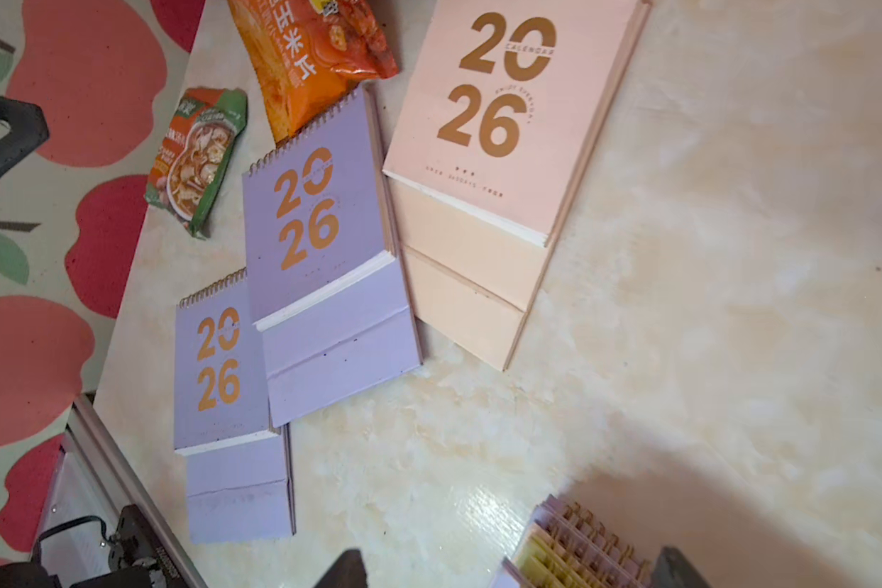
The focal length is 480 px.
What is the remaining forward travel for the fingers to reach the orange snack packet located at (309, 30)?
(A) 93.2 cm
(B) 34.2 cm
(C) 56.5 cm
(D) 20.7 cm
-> (B) 34.2 cm
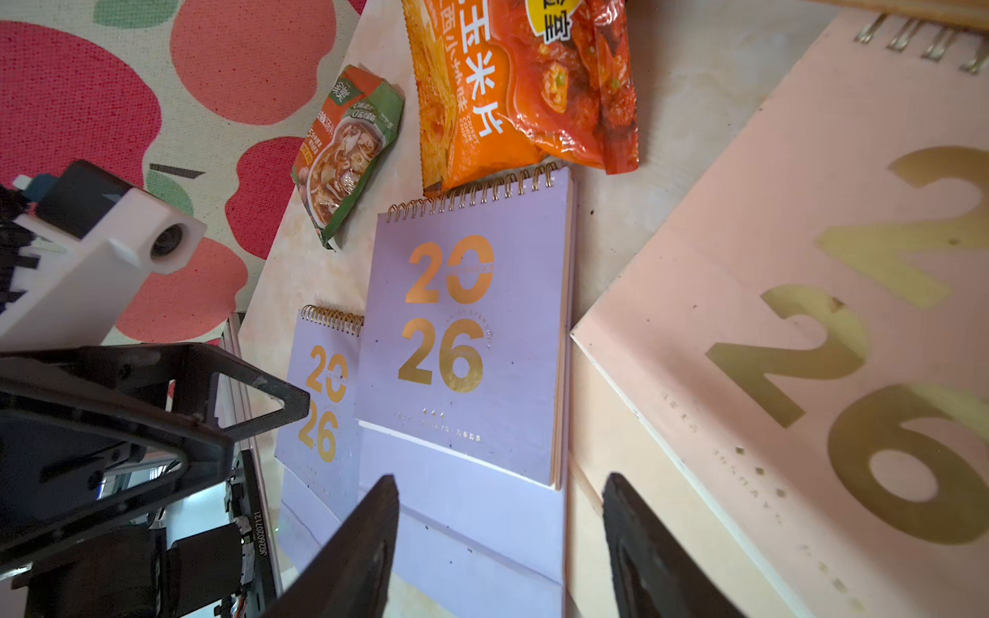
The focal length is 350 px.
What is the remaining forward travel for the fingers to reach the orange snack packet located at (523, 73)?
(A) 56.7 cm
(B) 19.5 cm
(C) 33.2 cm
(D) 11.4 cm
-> (D) 11.4 cm
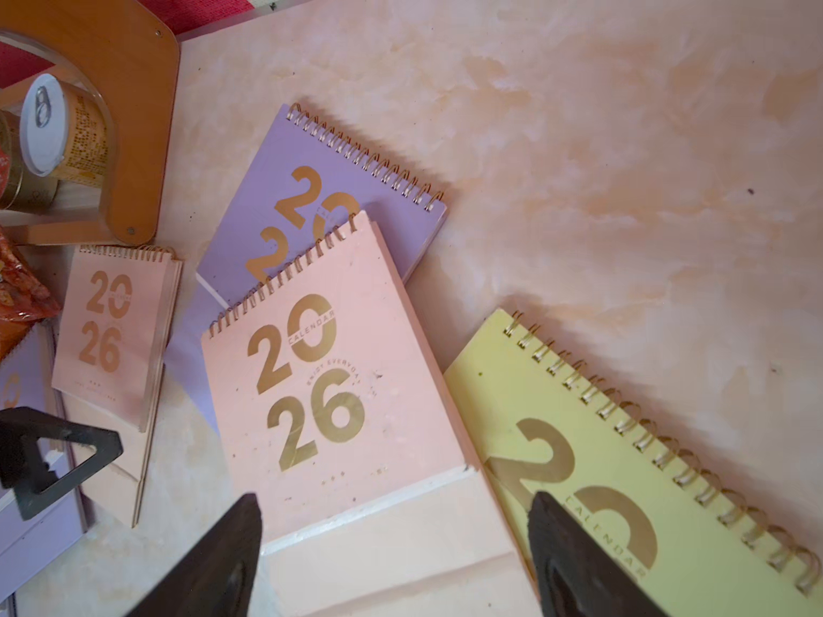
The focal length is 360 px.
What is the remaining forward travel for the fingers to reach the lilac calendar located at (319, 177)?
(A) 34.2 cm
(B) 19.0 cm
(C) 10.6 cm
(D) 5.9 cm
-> (B) 19.0 cm
